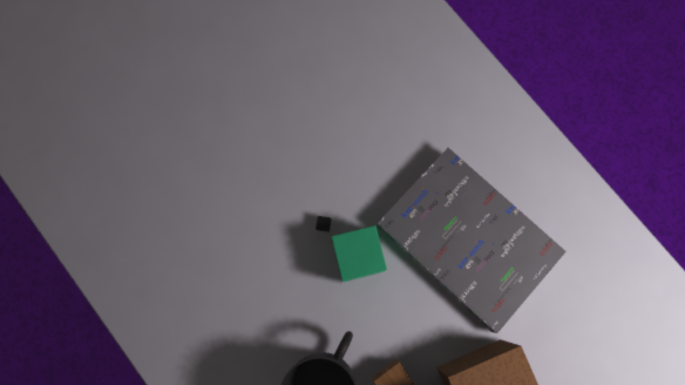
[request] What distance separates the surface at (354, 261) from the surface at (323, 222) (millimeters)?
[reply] 77mm.
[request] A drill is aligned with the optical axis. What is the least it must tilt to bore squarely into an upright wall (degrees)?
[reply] 79°.
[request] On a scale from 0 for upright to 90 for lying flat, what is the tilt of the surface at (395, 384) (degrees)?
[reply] 90°.
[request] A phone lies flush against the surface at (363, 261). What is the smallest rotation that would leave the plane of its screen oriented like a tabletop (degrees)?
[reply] 0°.
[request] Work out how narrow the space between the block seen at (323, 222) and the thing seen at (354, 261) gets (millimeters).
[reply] 13mm.
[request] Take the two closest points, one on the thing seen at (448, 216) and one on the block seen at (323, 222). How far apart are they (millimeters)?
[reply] 60mm.
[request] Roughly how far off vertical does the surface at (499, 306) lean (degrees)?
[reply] 90°.
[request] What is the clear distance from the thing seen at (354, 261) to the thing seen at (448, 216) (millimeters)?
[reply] 6mm.
